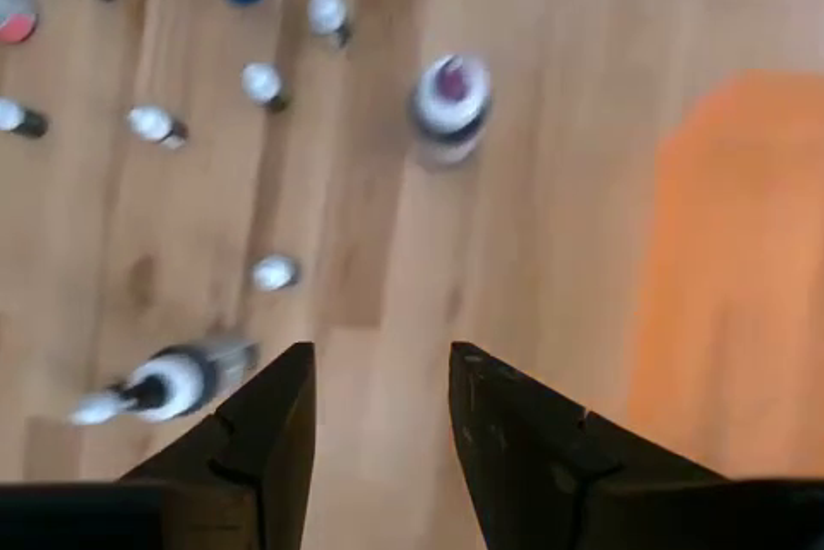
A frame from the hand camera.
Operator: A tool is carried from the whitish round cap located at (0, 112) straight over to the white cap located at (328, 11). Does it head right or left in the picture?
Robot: right
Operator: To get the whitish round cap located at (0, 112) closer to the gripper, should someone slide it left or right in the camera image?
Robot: right
